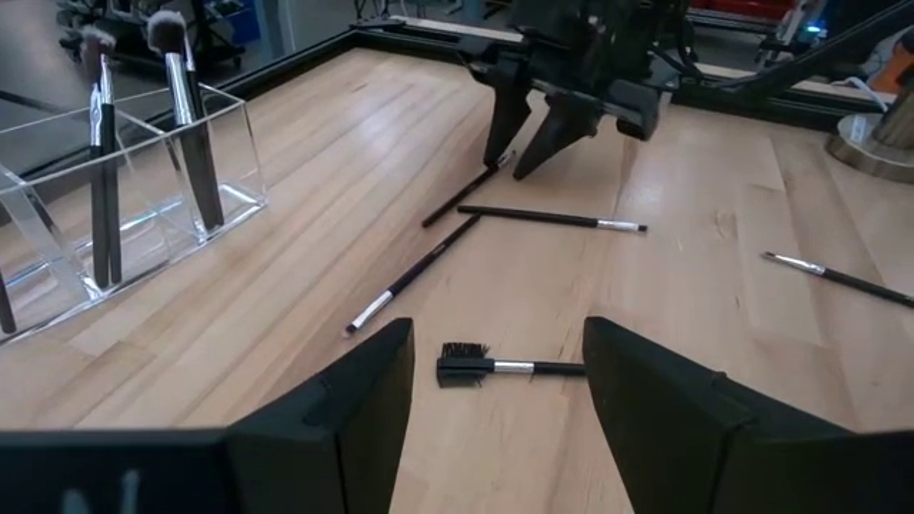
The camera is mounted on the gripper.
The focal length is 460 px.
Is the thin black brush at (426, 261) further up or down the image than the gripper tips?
up
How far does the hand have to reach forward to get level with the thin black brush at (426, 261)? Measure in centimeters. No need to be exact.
19
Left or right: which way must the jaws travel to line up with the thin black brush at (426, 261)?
left
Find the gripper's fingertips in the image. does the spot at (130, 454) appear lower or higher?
lower
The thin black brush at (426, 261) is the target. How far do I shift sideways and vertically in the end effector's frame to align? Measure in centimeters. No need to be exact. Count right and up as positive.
-3, -5
